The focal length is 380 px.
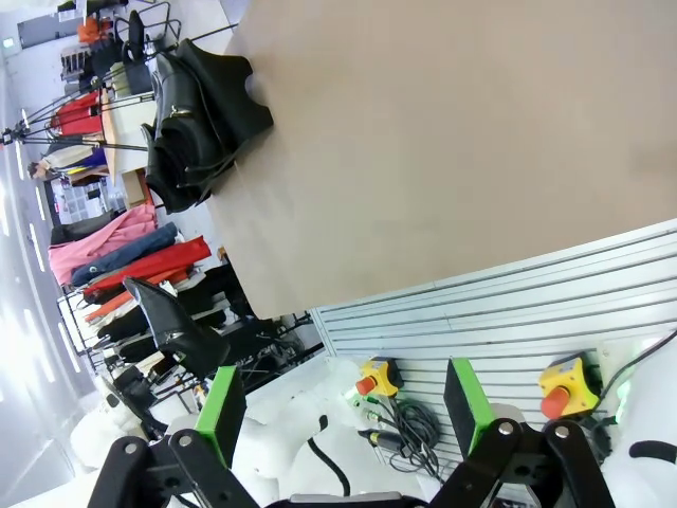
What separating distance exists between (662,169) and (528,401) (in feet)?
1.657

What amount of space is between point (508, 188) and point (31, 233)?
6292mm

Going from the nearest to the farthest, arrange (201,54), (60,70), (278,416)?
(201,54) → (278,416) → (60,70)

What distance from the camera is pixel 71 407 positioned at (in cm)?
378.8

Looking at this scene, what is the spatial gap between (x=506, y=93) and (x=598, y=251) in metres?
0.258

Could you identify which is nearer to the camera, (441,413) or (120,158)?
(441,413)

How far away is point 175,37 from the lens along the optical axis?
291.4 centimetres

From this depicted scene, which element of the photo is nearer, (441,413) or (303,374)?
(441,413)

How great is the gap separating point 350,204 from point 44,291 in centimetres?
568.1

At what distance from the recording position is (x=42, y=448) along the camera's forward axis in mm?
2715

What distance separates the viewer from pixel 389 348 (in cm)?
89.6

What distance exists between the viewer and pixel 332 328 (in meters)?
1.072

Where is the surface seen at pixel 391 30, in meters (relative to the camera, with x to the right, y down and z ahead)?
(0.066, -0.285, 0.413)

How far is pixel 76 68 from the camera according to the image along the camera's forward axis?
12.872ft

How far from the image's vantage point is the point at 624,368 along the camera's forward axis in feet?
1.408

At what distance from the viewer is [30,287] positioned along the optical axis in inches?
154.88

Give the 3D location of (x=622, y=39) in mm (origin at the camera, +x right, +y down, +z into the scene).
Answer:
(247, -193, 227)

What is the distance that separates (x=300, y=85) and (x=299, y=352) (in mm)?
2874

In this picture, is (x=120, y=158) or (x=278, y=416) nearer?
(x=278, y=416)

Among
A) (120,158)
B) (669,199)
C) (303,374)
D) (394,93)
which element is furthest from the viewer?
(120,158)

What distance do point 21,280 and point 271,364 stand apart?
348.8cm

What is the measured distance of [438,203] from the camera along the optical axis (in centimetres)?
46.8

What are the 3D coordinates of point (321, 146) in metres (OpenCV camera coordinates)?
(-0.029, -0.186, 0.607)
